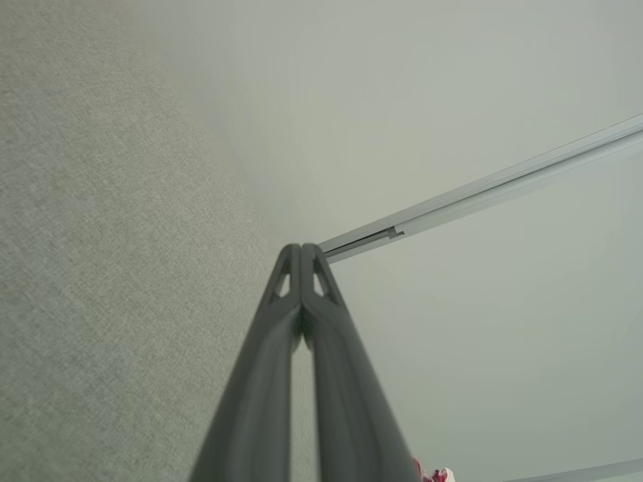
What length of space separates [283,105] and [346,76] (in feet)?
0.448

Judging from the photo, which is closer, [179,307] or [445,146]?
[179,307]

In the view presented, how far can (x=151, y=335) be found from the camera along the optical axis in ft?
0.670

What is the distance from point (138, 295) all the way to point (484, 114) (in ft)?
2.051

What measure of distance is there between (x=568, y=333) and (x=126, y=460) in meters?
0.863

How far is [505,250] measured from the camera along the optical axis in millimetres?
691

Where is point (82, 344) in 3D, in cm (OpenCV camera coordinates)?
(-12.5, 5.5, 16.7)

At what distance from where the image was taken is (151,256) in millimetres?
227

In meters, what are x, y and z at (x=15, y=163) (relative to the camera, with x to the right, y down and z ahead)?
(-0.166, -0.042, 0.167)

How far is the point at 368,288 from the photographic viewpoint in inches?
31.99

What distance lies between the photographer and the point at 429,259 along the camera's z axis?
730mm

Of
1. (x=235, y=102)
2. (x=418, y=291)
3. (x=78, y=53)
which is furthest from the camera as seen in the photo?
(x=418, y=291)

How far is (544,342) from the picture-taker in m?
0.758

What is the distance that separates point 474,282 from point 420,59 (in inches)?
18.49

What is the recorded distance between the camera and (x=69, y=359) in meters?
0.160

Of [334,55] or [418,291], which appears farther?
[418,291]

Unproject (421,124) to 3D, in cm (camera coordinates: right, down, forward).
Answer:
(19.5, -22.7, 64.2)

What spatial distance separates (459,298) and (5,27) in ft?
2.673

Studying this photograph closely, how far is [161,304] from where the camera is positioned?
8.67 inches

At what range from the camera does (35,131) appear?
0.183 metres

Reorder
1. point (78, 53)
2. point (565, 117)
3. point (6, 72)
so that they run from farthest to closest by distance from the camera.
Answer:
point (565, 117)
point (78, 53)
point (6, 72)

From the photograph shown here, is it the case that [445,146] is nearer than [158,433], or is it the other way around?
[158,433]

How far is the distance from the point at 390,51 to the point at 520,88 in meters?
0.231
